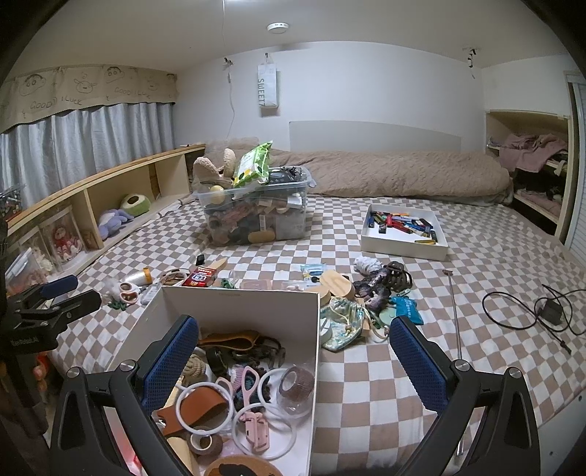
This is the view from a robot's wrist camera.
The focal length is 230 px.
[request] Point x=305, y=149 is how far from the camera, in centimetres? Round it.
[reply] about 133 cm
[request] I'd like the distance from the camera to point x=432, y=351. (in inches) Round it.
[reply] about 3 in
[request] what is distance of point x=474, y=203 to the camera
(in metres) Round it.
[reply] about 0.93 m
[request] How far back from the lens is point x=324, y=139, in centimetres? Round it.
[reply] about 128 cm
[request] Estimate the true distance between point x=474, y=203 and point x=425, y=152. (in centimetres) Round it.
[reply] about 42 cm
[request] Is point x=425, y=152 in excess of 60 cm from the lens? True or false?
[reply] true
